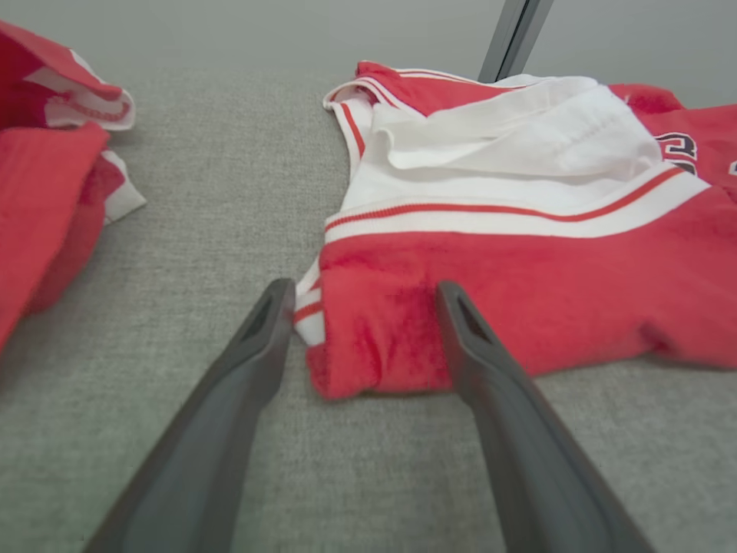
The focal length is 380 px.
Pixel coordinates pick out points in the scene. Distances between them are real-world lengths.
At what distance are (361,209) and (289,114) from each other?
0.324 ft

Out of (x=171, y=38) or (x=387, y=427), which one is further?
(x=171, y=38)

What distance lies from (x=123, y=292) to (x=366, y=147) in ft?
0.34

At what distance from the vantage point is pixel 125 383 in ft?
0.30

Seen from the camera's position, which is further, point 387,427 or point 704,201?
point 704,201

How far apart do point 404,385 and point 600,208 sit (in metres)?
0.10

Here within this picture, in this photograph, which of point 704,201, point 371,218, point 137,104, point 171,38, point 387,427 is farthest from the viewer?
point 171,38

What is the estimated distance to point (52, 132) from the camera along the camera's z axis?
0.334ft

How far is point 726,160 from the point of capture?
190 millimetres

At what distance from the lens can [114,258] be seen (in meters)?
0.11

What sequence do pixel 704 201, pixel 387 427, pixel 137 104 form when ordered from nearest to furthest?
pixel 387 427
pixel 704 201
pixel 137 104

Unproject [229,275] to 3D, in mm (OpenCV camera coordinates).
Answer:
(-42, 0, 115)

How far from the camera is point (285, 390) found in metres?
0.10

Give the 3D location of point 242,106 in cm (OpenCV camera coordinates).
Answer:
(-6.5, -8.7, 19.1)

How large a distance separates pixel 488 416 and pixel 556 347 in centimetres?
4.5

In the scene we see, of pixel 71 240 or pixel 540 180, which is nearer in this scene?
pixel 71 240

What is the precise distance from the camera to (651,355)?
117 mm

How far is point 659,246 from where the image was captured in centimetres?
13.2

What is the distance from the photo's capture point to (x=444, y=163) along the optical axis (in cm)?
14.6

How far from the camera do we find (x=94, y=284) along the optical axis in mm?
107

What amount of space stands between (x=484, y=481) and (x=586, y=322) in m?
0.05

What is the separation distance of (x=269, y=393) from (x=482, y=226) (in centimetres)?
8.1

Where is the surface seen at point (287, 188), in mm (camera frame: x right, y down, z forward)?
(-31, -34, 147)
